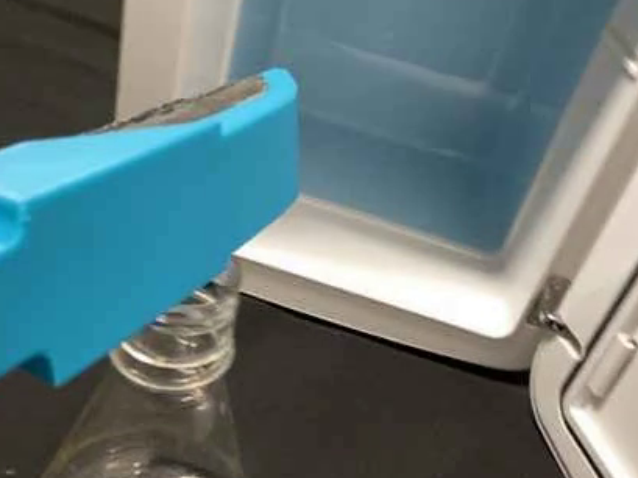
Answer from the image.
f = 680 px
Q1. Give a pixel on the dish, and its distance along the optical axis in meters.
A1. The camera can't see the dish from here.

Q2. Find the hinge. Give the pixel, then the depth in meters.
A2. (552, 300), 0.359 m

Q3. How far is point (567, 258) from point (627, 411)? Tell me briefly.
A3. Straight line: 0.078 m.

